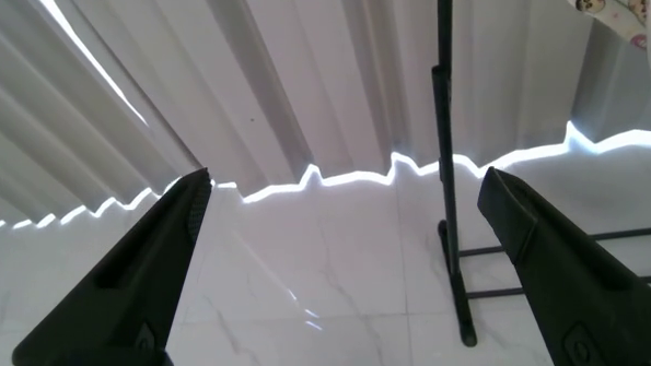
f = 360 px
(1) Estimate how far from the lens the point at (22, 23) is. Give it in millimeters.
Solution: Somewhere near 1034mm.
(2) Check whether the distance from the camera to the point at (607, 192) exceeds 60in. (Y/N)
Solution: N
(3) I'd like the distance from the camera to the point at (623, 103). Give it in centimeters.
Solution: Somewhere near 110.0cm.
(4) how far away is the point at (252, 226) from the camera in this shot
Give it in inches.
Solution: Around 53.1in.
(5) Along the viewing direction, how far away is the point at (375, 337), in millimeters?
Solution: I'd estimate 1002mm.
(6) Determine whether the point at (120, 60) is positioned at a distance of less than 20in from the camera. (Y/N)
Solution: N
